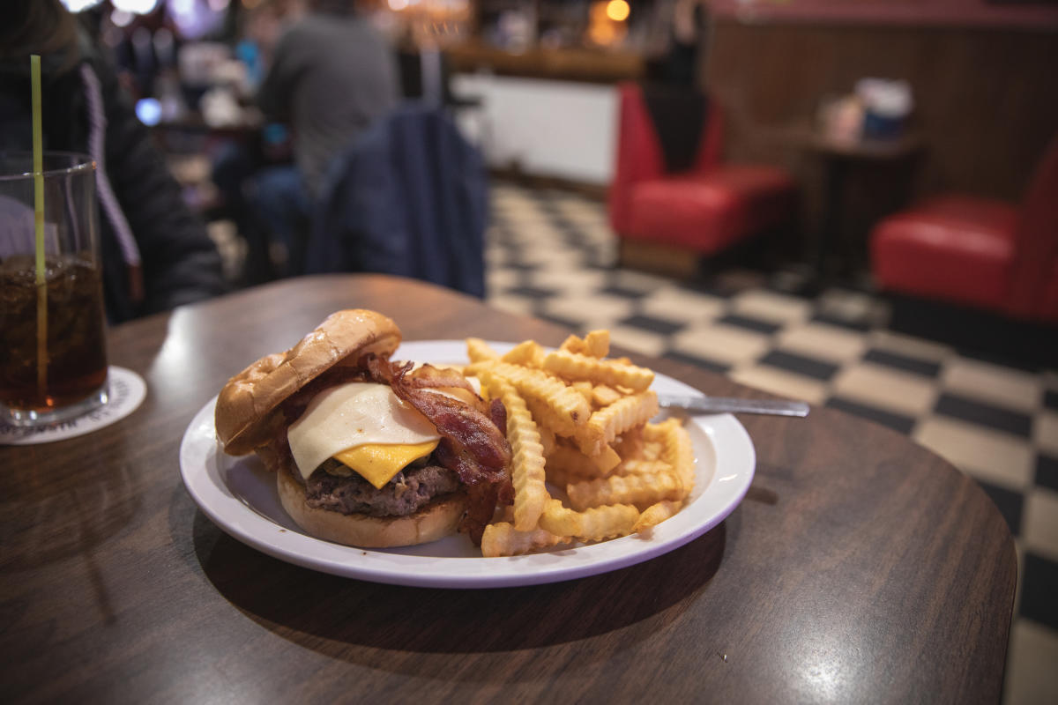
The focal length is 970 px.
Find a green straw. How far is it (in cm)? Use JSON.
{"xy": [39, 218], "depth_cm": 56.6}
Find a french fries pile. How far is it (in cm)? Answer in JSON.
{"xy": [581, 445], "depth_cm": 51.9}
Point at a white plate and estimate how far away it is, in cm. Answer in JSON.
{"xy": [455, 556], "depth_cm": 50.9}
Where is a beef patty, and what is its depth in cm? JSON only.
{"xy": [382, 499], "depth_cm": 49.6}
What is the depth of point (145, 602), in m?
0.461
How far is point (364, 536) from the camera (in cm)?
49.1
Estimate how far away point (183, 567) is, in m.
0.487
